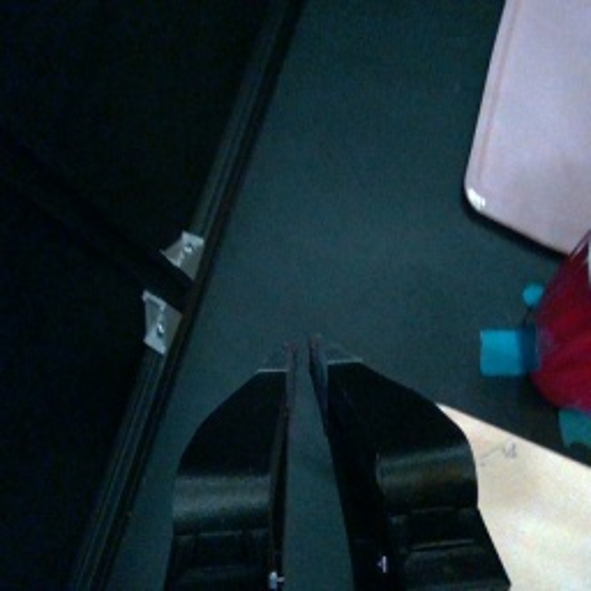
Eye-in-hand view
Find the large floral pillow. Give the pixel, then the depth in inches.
Not visible

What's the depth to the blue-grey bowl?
Not visible

Depth reading at pixel [204, 287]?
12.2 inches

